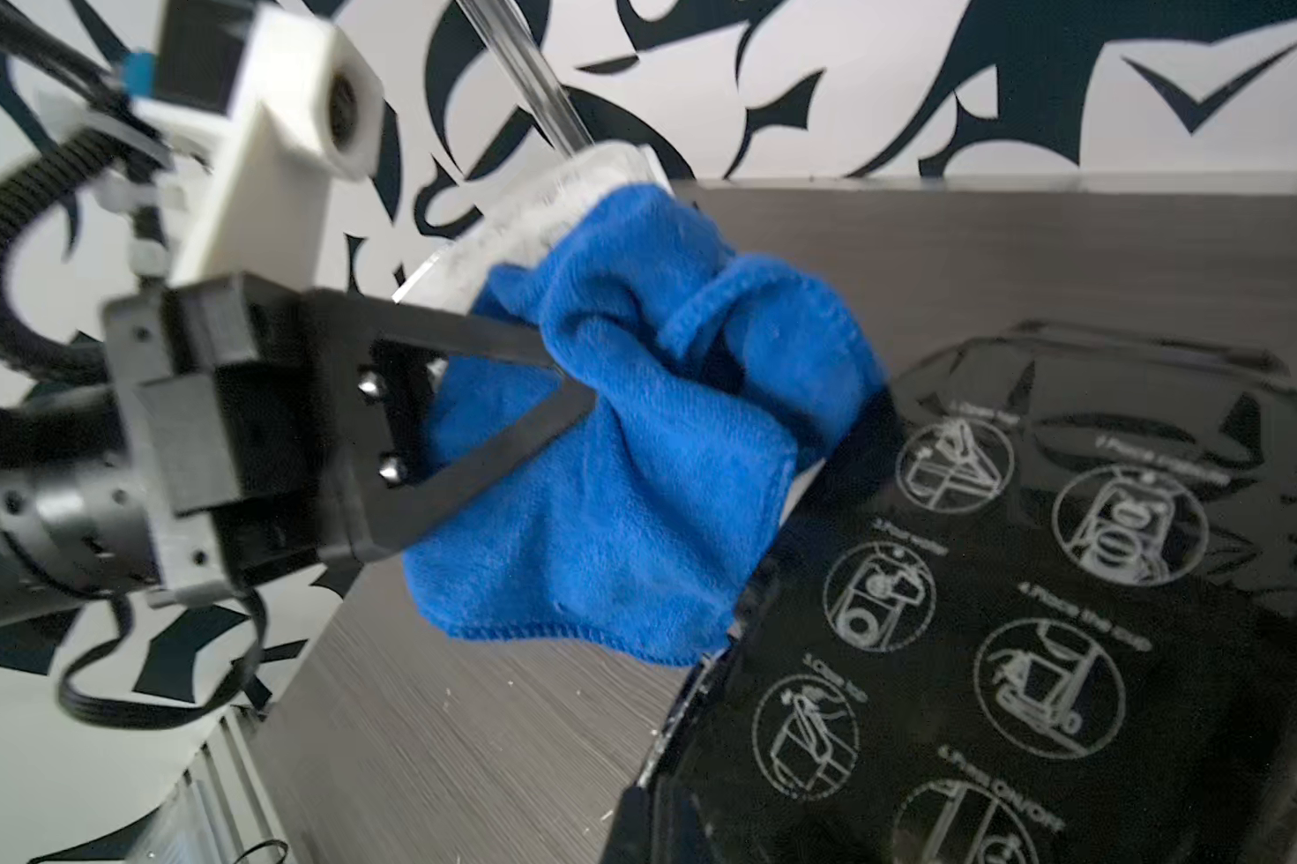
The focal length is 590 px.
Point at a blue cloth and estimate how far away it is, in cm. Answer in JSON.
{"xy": [610, 547], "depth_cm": 15.6}
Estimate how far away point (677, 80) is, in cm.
57.9
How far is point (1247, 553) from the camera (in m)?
0.099
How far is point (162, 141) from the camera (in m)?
0.156
